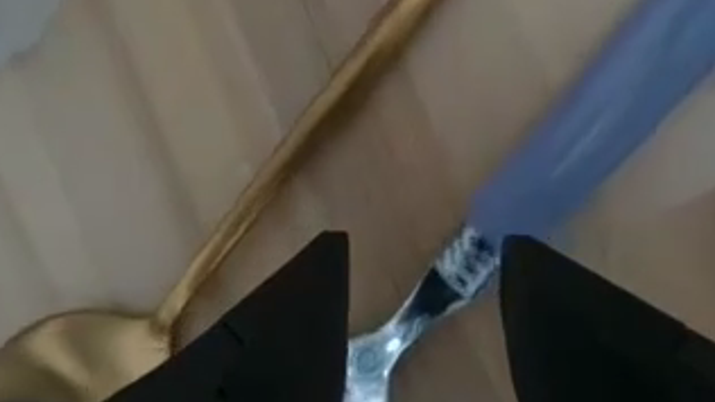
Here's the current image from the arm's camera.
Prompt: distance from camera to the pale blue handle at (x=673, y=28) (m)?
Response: approx. 0.118 metres

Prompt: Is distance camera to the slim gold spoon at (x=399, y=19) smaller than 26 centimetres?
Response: yes

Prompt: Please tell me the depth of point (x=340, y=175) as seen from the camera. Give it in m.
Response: approx. 0.135 metres

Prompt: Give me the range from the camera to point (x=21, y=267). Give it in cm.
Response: approx. 14.6 centimetres

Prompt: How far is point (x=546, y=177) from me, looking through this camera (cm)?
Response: approx. 12.2 centimetres

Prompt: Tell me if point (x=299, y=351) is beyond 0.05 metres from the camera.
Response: yes

